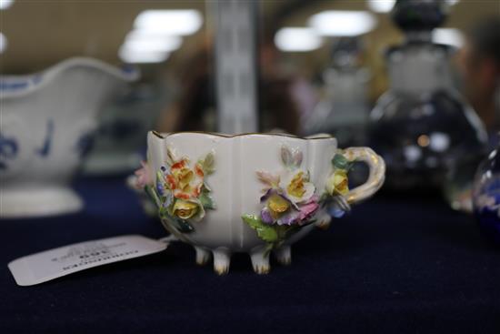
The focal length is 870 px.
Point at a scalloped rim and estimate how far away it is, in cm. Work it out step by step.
Pixel: (244, 134)
Opposite edges: (151, 132), (335, 137)
Size in pixels = sqrt((335 - 151)^2 + (137 - 132)^2) = 184 px
Actual size: about 7.4 cm
Depth = focal length * actual size / size in pixels = 870 * 7.4 / 184 = 35.0 cm
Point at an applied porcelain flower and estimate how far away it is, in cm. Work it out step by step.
Pixel: (185, 179)
Opposite edges: (175, 163), (195, 197)
Size in pixels = sqrt((195 - 175)^2 + (197 - 163)^2) = 39 px
Actual size: about 1.5 cm
Depth = focal length * actual size / size in pixels = 870 * 1.5 / 39 = 33.5 cm
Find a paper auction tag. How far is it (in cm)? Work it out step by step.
Pixel: (81, 257)
Opposite edges: (12, 273), (166, 244)
Size in pixels = sqrt((166 - 12)^2 + (273 - 244)^2) = 157 px
Actual size: about 6.5 cm
Depth = focal length * actual size / size in pixels = 870 * 6.5 / 157 = 36.0 cm
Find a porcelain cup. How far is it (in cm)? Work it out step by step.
Pixel: (250, 189)
Opposite edges: (137, 186), (383, 182)
Size in pixels = sqrt((383 - 137)^2 + (186 - 182)^2) = 246 px
Actual size: about 9.5 cm
Depth = focal length * actual size / size in pixels = 870 * 9.5 / 246 = 33.6 cm
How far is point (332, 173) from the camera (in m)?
0.35
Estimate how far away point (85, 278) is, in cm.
34.8
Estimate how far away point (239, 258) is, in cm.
37.3
